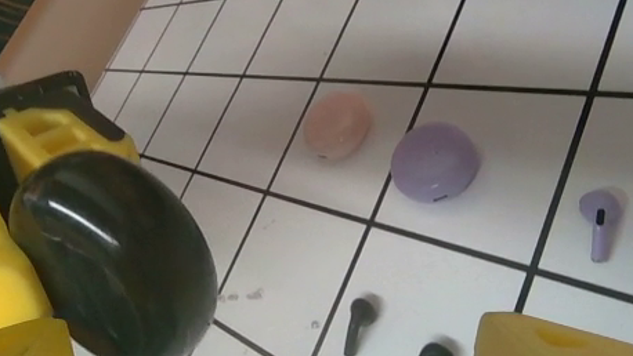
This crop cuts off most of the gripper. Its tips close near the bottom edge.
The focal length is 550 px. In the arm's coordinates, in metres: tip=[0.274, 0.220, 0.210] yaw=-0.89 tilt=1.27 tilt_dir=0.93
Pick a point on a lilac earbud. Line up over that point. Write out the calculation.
Lilac earbud: at (600, 225)
Where the gripper would land: below the image
Offset right in the image ~ 0.042 m
Offset up in the image ~ 0.095 m
Image right, in the arm's axes = (cos(yaw), sin(yaw)) = (cos(-0.89), sin(-0.89)) = (0.629, -0.777)
Image up, in the arm's axes = (-sin(yaw), cos(yaw)) = (0.777, 0.629)
Move = offset right * image right + offset up * image up = 0.042 * (0.629, -0.777) + 0.095 * (0.777, 0.629) = (0.100, 0.027) m
Target = tip + move = (0.274, 0.220) + (0.100, 0.027) = (0.374, 0.247) m
Distance to move = sqrt(0.100**2 + 0.027**2) = 0.104 m
Lined up already (within 0.02 m)? 0.104 >= 0.02, so no
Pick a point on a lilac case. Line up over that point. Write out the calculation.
Lilac case: at (437, 160)
Where the gripper would land: below the image
Offset right in the image ~ -0.017 m
Offset up in the image ~ 0.157 m
Image right, in the arm's axes = (cos(yaw), sin(yaw)) = (cos(-0.89), sin(-0.89)) = (0.629, -0.777)
Image up, in the arm's axes = (-sin(yaw), cos(yaw)) = (0.777, 0.629)
Move = offset right * image right + offset up * image up = -0.017 * (0.629, -0.777) + 0.157 * (0.777, 0.629) = (0.111, 0.112) m
Target = tip + move = (0.274, 0.220) + (0.111, 0.112) = (0.385, 0.332) m
Distance to move = sqrt(0.111**2 + 0.112**2) = 0.158 m
Lined up already (within 0.02 m)? 0.158 >= 0.02, so no
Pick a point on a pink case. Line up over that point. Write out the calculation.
Pink case: at (337, 124)
Where the gripper would land: below the image
Offset right in the image ~ -0.076 m
Offset up in the image ~ 0.220 m
Image right, in the arm's axes = (cos(yaw), sin(yaw)) = (cos(-0.89), sin(-0.89)) = (0.629, -0.777)
Image up, in the arm's axes = (-sin(yaw), cos(yaw)) = (0.777, 0.629)
Move = offset right * image right + offset up * image up = -0.076 * (0.629, -0.777) + 0.220 * (0.777, 0.629) = (0.123, 0.197) m
Target = tip + move = (0.274, 0.220) + (0.123, 0.197) = (0.397, 0.417) m
Distance to move = sqrt(0.123**2 + 0.197**2) = 0.232 m
Lined up already (within 0.02 m)? 0.232 >= 0.02, so no
